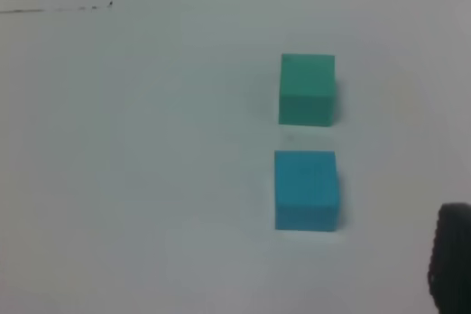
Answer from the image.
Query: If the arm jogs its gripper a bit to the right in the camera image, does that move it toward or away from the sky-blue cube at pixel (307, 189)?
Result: Toward
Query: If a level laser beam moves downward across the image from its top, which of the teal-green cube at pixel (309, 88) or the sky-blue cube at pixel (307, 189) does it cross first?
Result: The teal-green cube
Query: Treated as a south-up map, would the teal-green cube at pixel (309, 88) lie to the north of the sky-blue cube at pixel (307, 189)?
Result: No
